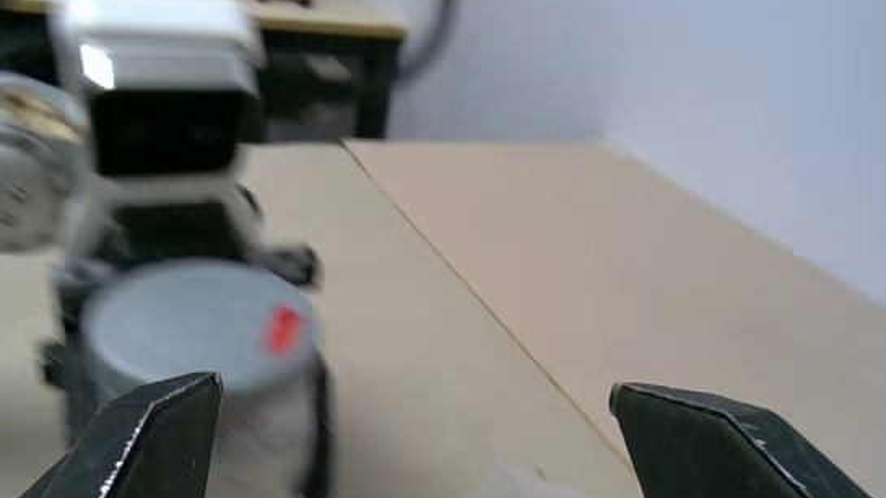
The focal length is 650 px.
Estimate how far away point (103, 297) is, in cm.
15.1
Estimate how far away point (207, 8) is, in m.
0.169
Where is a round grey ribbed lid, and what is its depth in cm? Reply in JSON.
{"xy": [173, 318], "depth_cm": 14.3}
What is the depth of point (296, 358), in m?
0.138
